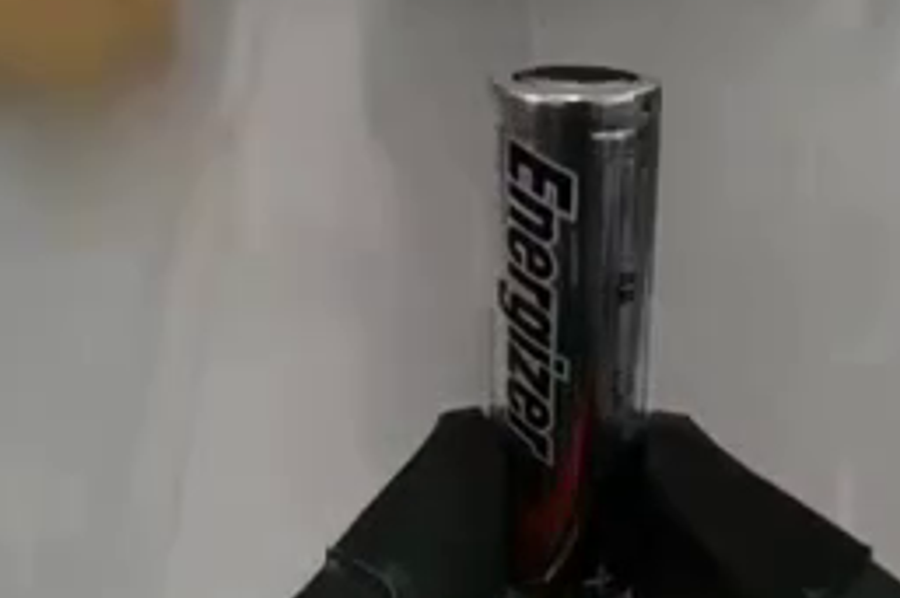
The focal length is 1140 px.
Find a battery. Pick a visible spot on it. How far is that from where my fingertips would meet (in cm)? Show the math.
Where the fingertips would meet: at (558, 466), depth ~ 10.9 cm
Battery: at (583, 113), depth ~ 8.7 cm
Ahead = object depth - fingertip depth = 8.7 - 10.9 = -2.2 cm
Right of the fingertips ~ 0.0 cm
Down from the fingertips ~ -3.1 cm
Total distance = sqrt(ahead**2 + right**2 + down**2) = sqrt((-2.2)**2 + 0.0**2 + (-3.1)**2) = 3.8 cm
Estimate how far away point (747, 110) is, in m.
0.44
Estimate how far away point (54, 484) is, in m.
0.31
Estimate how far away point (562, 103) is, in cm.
8.7
